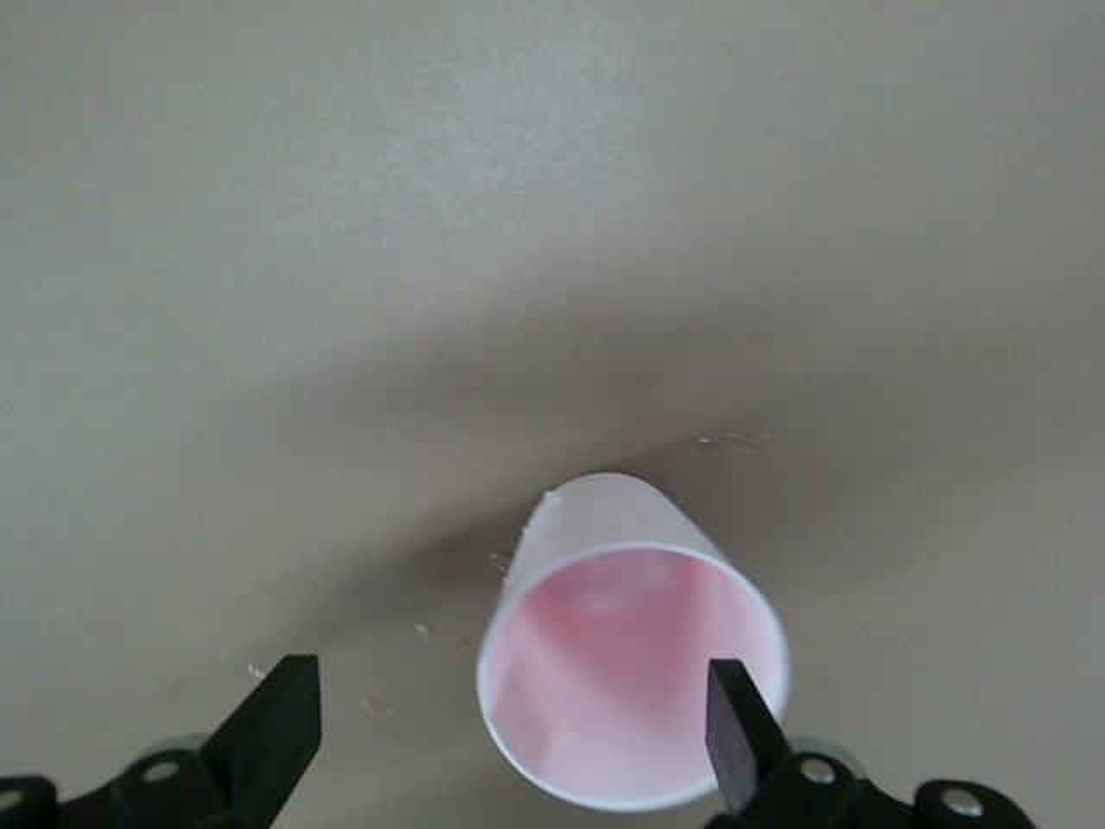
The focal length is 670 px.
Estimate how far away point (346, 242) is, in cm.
21.4
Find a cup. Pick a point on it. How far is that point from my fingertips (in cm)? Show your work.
Where the fingertips would meet: pixel (515, 675), depth ≈ 16.4 cm
Cup: pixel (618, 603), depth ≈ 24.6 cm
Ahead = object depth - fingertip depth = 24.6 - 16.4 = 8.2 cm
Right of the fingertips ≈ 3.3 cm
Down from the fingertips ≈ 0.4 cm
Distance = √(ahead² + right² + down²) = √(8.2² + 3.3² + 0.4²) = 8.8 cm
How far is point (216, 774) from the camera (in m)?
0.111
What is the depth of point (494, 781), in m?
0.266
